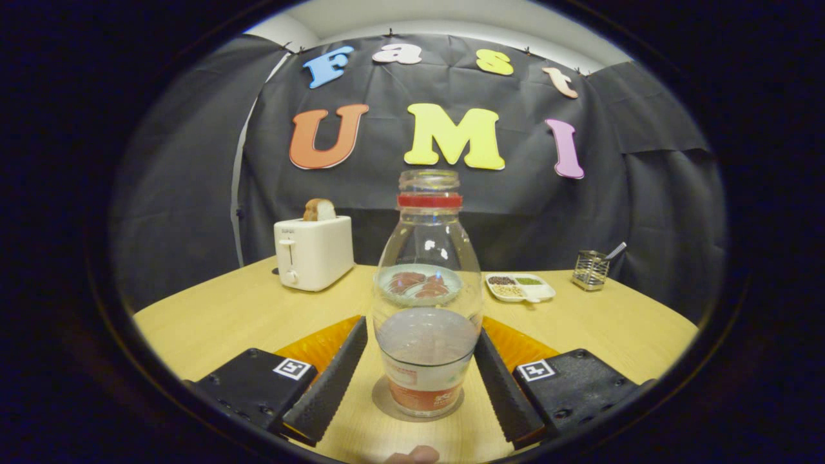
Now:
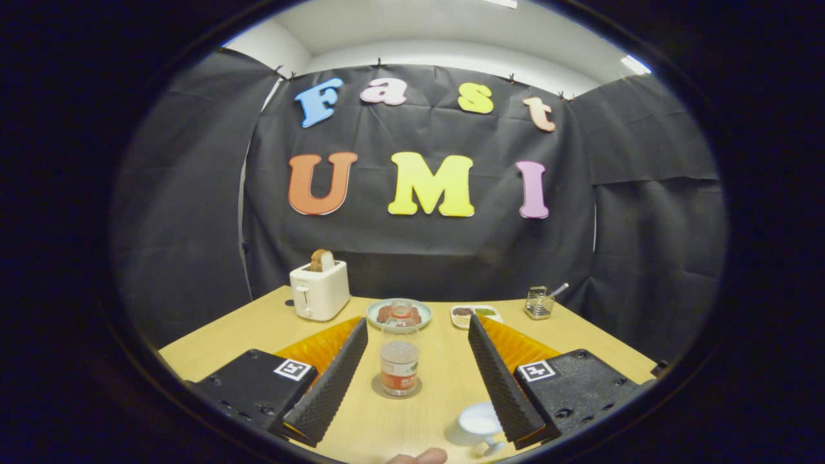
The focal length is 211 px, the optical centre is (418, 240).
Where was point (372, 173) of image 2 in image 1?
[386, 122]
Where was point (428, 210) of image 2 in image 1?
[451, 160]
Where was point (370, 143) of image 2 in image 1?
[384, 96]
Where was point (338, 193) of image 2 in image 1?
[346, 143]
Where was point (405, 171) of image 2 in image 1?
[423, 120]
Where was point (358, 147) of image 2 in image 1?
[369, 100]
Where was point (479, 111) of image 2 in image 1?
[499, 73]
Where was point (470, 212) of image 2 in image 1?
[501, 165]
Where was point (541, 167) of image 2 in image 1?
[571, 128]
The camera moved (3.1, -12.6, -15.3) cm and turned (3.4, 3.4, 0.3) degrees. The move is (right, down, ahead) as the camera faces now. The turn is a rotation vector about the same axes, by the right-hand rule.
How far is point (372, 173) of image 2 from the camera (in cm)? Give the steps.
Match in image 1: (386, 122)
Lens distortion: too large to triangulate
Depth ≈ 81.0 cm
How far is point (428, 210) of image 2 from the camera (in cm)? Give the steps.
Match in image 1: (451, 160)
Lens distortion: too large to triangulate
Depth ≈ 82.5 cm
